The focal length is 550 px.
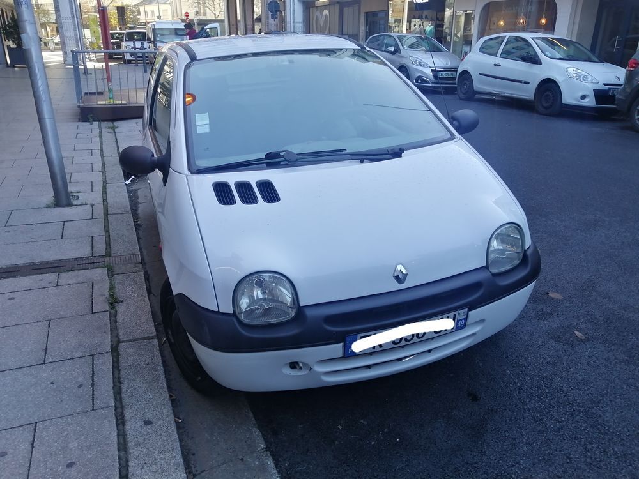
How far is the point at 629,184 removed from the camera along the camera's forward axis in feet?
20.5

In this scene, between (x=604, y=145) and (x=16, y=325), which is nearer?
(x=16, y=325)

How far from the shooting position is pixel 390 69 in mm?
3924

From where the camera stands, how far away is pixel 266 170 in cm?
293

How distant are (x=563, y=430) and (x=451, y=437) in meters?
0.53

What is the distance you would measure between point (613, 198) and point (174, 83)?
4.65 m

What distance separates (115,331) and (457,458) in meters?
2.11

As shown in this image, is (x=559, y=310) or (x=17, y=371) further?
(x=559, y=310)

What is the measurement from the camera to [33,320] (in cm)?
342

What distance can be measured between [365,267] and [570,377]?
1.42 m

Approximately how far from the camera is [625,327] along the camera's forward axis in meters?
3.39

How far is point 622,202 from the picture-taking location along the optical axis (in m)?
5.66

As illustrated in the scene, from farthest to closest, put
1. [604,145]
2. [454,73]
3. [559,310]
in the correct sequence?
[454,73] > [604,145] > [559,310]

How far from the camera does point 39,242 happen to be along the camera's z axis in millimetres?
4605

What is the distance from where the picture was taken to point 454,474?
7.74 ft

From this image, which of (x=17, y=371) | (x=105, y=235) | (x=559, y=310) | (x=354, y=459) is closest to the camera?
(x=354, y=459)

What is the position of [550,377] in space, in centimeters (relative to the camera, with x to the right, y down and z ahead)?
(125, 74, 296)

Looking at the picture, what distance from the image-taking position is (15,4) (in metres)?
5.07

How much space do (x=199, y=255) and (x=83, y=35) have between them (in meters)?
30.1

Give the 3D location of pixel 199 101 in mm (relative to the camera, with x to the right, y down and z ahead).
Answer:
(-725, -829, 3303)

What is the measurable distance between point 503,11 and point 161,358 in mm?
19362

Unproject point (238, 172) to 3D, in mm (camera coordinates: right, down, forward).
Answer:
(-432, -358, 2912)
